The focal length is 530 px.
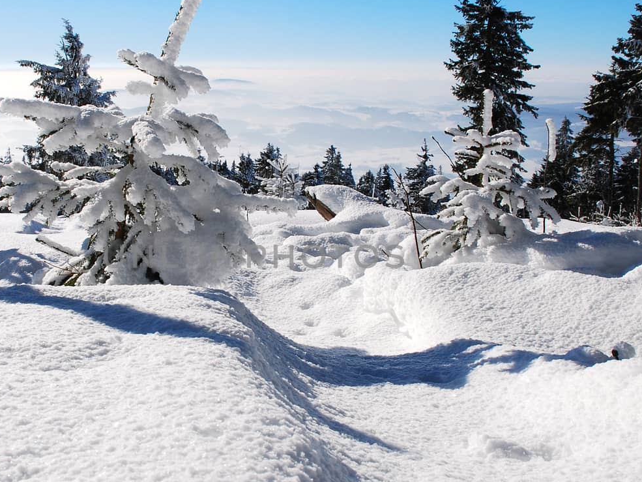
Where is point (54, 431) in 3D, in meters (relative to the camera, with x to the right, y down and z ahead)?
(-1.09, 0.78, 2.03)

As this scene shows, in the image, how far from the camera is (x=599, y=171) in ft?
128

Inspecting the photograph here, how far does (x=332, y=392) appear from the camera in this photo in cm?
378

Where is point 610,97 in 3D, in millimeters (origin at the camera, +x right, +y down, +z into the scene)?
(12110, -6071, 24512)

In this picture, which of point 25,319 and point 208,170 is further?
point 208,170

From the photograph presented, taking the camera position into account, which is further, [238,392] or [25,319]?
[25,319]

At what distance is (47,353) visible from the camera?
8.95 ft

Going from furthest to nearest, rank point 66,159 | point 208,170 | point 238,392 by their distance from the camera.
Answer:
point 66,159
point 208,170
point 238,392

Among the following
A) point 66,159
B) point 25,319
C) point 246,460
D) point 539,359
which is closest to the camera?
point 246,460

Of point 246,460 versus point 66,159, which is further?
point 66,159

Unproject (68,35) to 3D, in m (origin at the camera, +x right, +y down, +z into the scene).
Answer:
(-11.17, -9.10, 22.39)

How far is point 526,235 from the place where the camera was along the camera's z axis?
805 cm

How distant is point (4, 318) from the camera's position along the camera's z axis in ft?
10.6

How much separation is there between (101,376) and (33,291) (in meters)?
1.92

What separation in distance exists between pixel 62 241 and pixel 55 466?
1149cm

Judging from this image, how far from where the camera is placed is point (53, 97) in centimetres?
2249

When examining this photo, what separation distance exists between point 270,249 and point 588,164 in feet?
84.0

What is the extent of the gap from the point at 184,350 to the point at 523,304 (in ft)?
13.0

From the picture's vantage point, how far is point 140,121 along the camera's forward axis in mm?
4967

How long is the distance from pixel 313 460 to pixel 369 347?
140 inches

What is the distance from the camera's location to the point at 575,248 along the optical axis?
291 inches

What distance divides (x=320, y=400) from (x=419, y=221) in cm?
903

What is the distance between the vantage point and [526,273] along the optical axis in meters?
6.21
